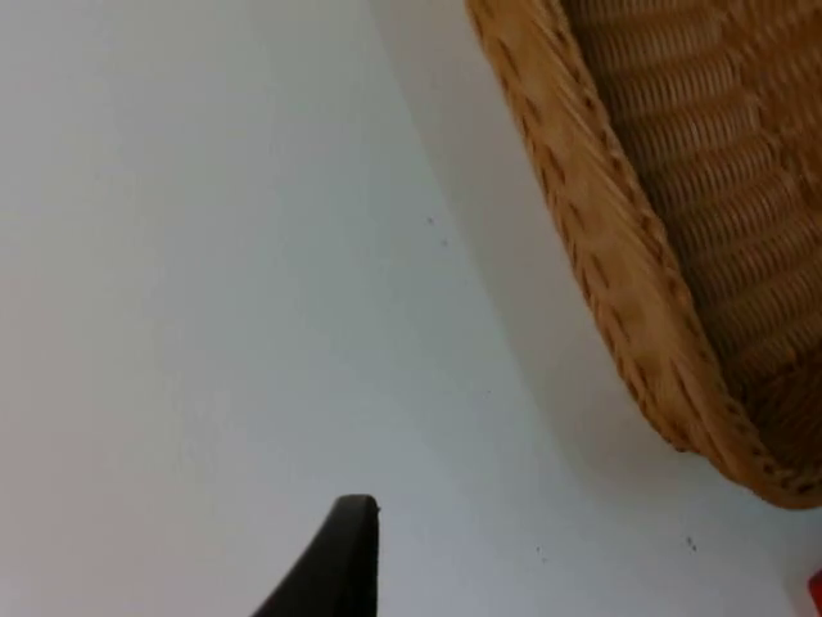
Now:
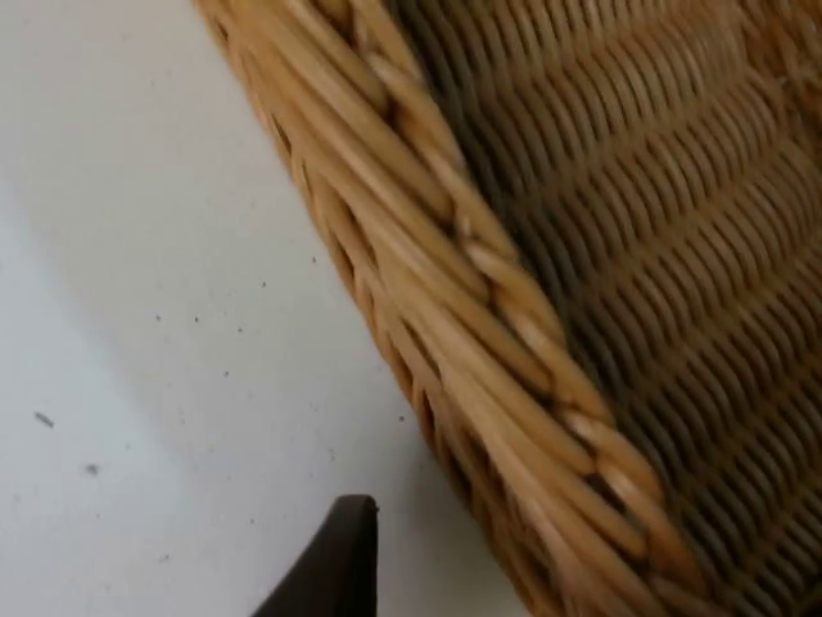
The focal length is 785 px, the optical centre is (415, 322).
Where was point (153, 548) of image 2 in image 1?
[458, 290]
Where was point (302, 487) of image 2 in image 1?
[518, 284]
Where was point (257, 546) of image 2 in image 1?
[498, 302]
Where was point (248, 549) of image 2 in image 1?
[494, 302]
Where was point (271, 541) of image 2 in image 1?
[504, 302]
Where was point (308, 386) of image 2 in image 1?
[524, 241]
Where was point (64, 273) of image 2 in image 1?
[431, 172]
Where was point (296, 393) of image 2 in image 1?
[518, 243]
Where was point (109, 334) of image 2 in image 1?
[446, 200]
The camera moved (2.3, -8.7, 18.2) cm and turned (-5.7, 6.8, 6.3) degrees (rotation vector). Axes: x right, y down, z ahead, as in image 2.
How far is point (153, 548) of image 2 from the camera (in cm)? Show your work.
Match in image 1: (458, 290)
Lens distortion: small
With the camera's turn undone = (458, 290) rotated by (5.7, -6.8, -6.3) degrees = (357, 212)
Shift in y = 212 − 548 = -336 px
Pixels from centre = 212 − 322 = -110 px
Depth = (focal length × move down − pixels from centre × move ahead) / shift = (785 × (-8.7) − (-110) × 18.2) / (-336) = (-6829.5 − (-2002)) / (-336) = -4827.5 / (-336) = 14.4 cm
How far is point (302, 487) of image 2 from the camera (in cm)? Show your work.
Match in image 1: (518, 284)
Lens distortion: small
With the camera's turn undone = (518, 284) rotated by (5.7, -6.8, -6.3) degrees = (416, 200)
Shift in y = 200 − 487 = -287 px
Pixels from centre = 200 − 322 = -122 px
Depth = (focal length × move down − pixels from centre × move ahead) / shift = (785 × (-8.7) − (-122) × 18.2) / (-287) = (-6829.5 − (-2220.4)) / (-287) = -4609.1 / (-287) = 16.1 cm
